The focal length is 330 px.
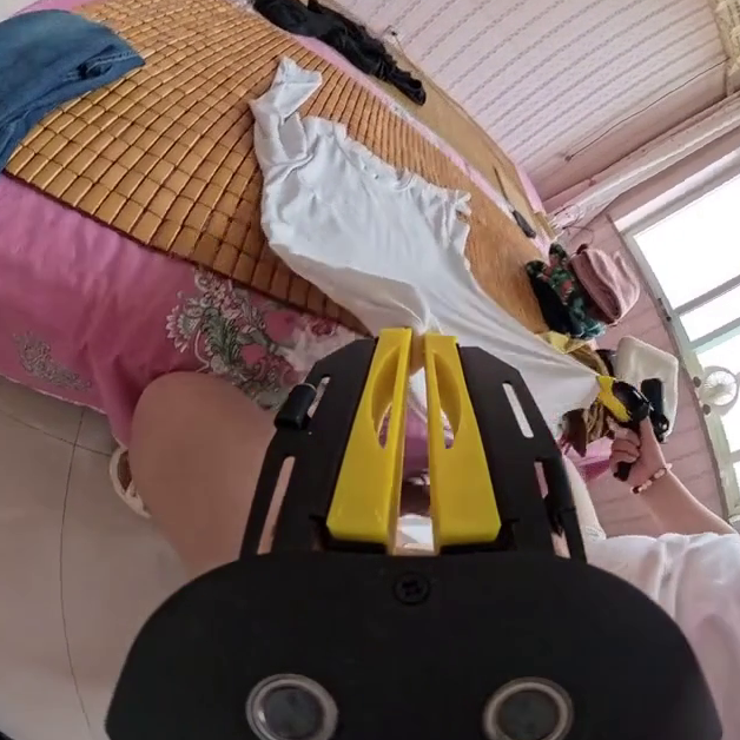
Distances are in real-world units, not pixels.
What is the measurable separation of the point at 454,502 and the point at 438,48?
2.127 metres

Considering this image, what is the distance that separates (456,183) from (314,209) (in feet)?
2.379

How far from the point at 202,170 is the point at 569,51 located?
2.134 meters

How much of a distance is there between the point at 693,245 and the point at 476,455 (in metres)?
2.559

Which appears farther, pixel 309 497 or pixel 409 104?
pixel 409 104

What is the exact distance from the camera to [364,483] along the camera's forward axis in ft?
0.242

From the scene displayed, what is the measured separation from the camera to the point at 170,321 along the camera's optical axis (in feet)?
0.972

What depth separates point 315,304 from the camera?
396mm

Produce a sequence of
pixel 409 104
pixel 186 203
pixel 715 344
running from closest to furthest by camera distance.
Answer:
1. pixel 186 203
2. pixel 409 104
3. pixel 715 344

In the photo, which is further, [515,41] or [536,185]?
[536,185]

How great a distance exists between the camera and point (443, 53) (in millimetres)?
1257

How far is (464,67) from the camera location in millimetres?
1317

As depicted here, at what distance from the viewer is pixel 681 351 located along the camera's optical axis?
1.455m

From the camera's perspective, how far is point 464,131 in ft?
4.404

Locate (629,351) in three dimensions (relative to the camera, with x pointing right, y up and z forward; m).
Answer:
(0.908, 0.042, 0.936)

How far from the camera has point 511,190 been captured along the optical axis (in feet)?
4.747

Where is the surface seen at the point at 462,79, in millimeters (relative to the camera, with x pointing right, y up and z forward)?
(473, 1662, 1388)

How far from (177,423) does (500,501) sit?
260 millimetres

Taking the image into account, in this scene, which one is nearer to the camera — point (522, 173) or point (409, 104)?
point (409, 104)

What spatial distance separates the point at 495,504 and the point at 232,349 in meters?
0.319

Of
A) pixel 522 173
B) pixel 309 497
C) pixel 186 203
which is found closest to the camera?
pixel 309 497

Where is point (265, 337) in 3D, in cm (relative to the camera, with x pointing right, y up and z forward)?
(-11.4, 3.3, 35.3)

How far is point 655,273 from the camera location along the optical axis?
1623mm
